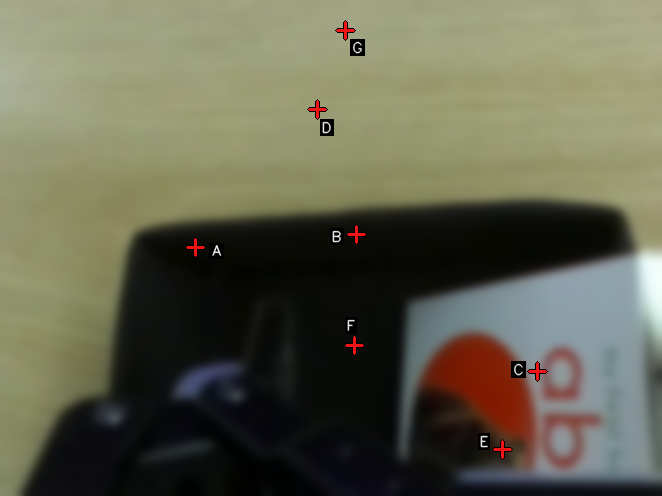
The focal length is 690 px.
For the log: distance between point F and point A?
Approx. 0.073 m
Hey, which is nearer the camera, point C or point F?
Point C
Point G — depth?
Approx. 0.310 m
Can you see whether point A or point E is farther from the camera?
Point A
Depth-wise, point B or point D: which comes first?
Point B
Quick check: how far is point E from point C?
Approx. 0.024 m
